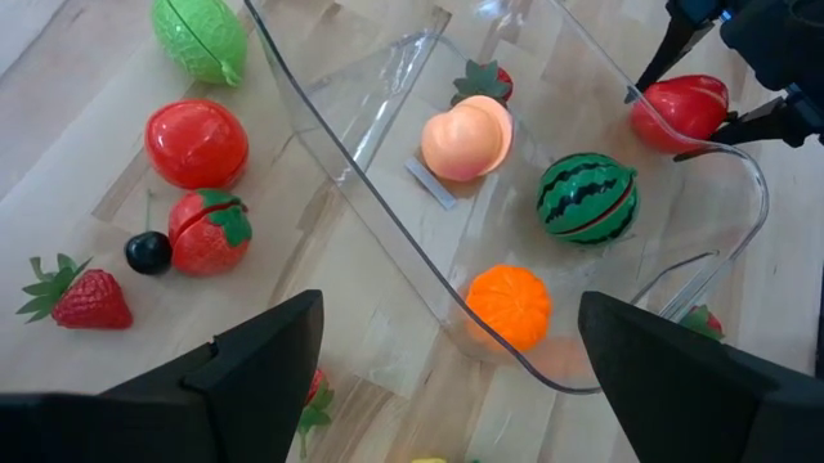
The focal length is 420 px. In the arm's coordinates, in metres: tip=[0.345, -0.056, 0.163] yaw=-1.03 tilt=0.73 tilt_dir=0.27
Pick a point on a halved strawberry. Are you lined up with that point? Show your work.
Halved strawberry: pixel (209, 232)
Going straight down, the gripper lands at: (371, 354)
Error right in the picture ~ -0.092 m
Error up in the picture ~ 0.056 m
Picture right, in the arm's axes = (cos(yaw), sin(yaw)) = (cos(-1.03), sin(-1.03)) = (0.515, -0.857)
Picture up, in the arm's axes = (-sin(yaw), cos(yaw)) = (0.857, 0.515)
Move = error right * picture right + error up * picture up = -0.092 * (0.515, -0.857) + 0.056 * (0.857, 0.515) = (0.001, 0.108) m
Target = tip + move = (0.345, -0.056) + (0.001, 0.108) = (0.346, 0.052) m
Distance to move = sqrt(0.001**2 + 0.108**2) = 0.108 m
Lined up (within 0.02 m)? 0.108 >= 0.02, so no
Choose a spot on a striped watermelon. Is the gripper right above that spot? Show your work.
Striped watermelon: pixel (587, 197)
Going straight down, the gripper lands at: (371, 354)
Error right in the picture ~ 0.117 m
Error up in the picture ~ 0.087 m
Picture right, in the arm's axes = (cos(yaw), sin(yaw)) = (cos(-1.03), sin(-1.03)) = (0.515, -0.857)
Picture up, in the arm's axes = (-sin(yaw), cos(yaw)) = (0.857, 0.515)
Move = error right * picture right + error up * picture up = 0.117 * (0.515, -0.857) + 0.087 * (0.857, 0.515) = (0.135, -0.055) m
Target = tip + move = (0.345, -0.056) + (0.135, -0.055) = (0.480, -0.111) m
Distance to move = sqrt(0.135**2 + (-0.055)**2) = 0.146 m
Lined up (within 0.02 m)? 0.146 >= 0.02, so no
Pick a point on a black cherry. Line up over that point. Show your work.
Black cherry: pixel (147, 251)
Going straight down, the gripper lands at: (371, 354)
Error right in the picture ~ -0.128 m
Error up in the picture ~ 0.050 m
Picture right, in the arm's axes = (cos(yaw), sin(yaw)) = (cos(-1.03), sin(-1.03)) = (0.515, -0.857)
Picture up, in the arm's axes = (-sin(yaw), cos(yaw)) = (0.857, 0.515)
Move = error right * picture right + error up * picture up = -0.128 * (0.515, -0.857) + 0.050 * (0.857, 0.515) = (-0.023, 0.135) m
Target = tip + move = (0.345, -0.056) + (-0.023, 0.135) = (0.322, 0.079) m
Distance to move = sqrt((-0.023)**2 + 0.135**2) = 0.137 m
Lined up to begin with (within 0.02 m)? 0.137 >= 0.02, so no
